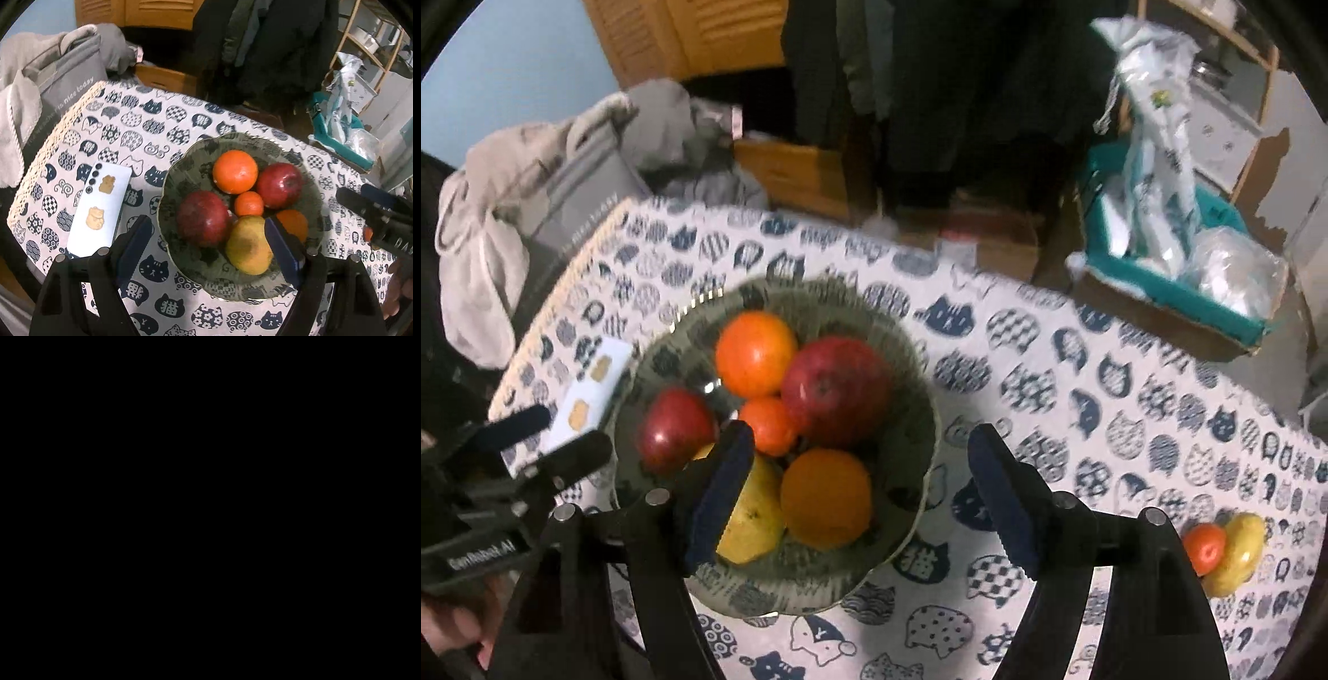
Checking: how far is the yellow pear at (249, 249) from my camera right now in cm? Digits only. 16.9
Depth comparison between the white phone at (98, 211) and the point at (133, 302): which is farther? white phone at (98, 211)
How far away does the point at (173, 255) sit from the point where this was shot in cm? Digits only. 17.3
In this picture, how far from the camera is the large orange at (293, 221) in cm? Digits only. 19.4
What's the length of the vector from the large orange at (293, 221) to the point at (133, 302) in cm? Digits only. 23.7
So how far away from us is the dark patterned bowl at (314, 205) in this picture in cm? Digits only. 22.7
